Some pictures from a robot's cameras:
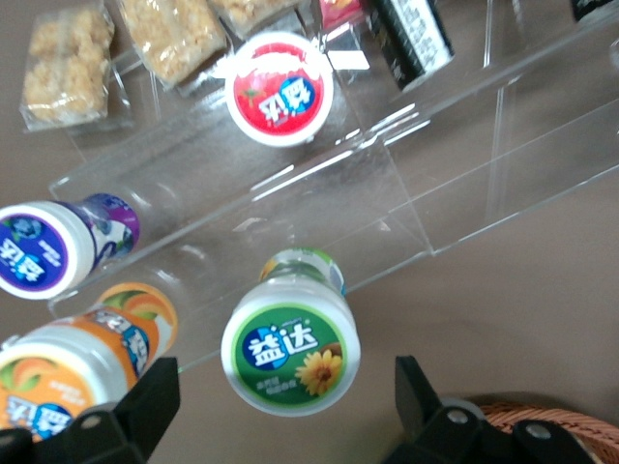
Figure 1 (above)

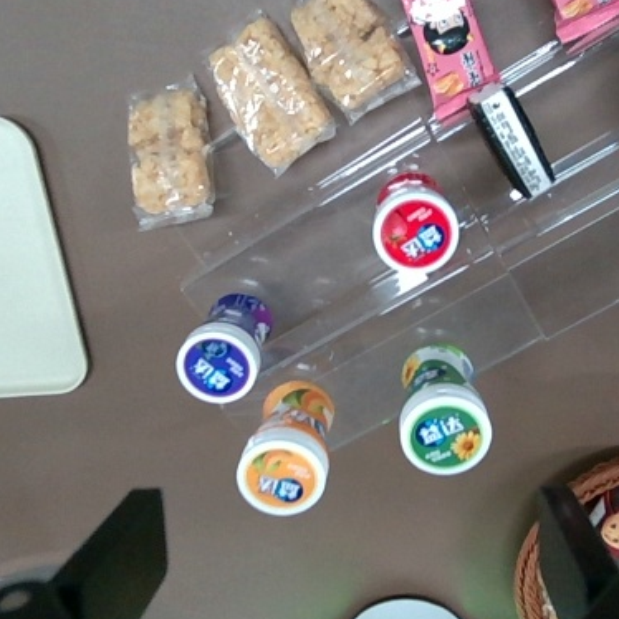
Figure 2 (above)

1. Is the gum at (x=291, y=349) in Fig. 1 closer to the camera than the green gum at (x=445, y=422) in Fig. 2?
yep
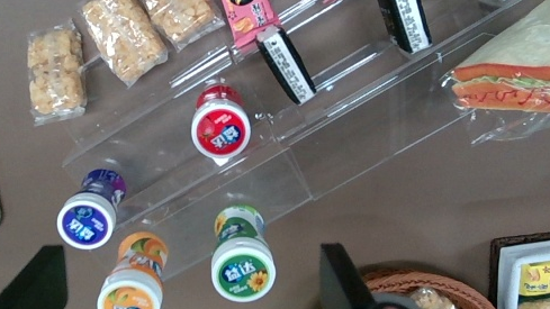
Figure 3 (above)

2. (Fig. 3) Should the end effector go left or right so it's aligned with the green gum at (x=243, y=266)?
right
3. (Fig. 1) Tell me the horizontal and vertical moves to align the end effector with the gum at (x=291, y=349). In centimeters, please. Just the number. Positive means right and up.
(+0.1, +0.9)
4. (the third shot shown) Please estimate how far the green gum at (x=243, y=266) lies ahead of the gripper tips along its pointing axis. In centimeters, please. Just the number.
19.9
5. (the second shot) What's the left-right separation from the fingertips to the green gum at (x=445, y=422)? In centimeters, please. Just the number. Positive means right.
+3.7
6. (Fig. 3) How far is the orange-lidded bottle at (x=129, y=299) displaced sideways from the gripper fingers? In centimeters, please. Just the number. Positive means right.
-7.3
